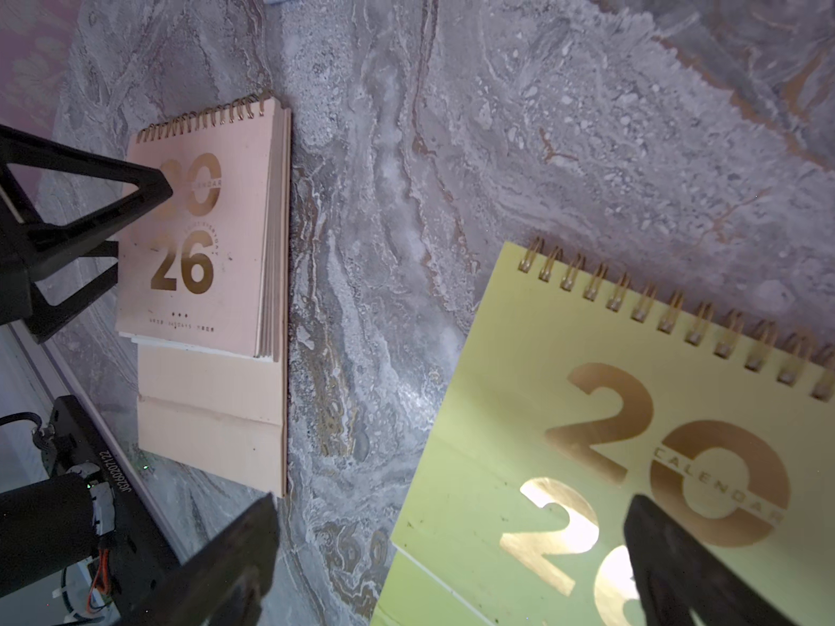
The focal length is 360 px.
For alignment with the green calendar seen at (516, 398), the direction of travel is right.
